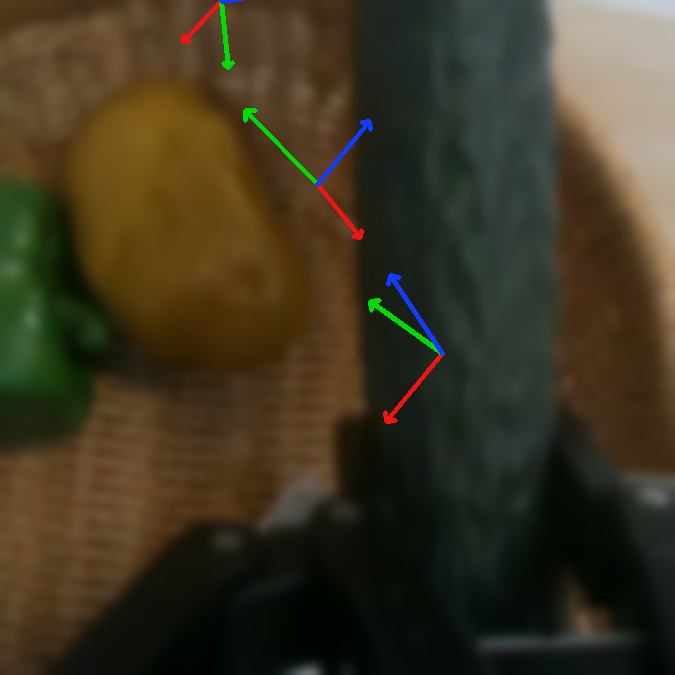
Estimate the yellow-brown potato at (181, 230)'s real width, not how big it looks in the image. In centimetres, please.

approximately 5.6 centimeters

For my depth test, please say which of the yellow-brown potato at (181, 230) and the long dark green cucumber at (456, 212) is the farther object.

the yellow-brown potato

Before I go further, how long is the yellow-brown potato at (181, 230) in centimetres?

approximately 8.5 centimeters

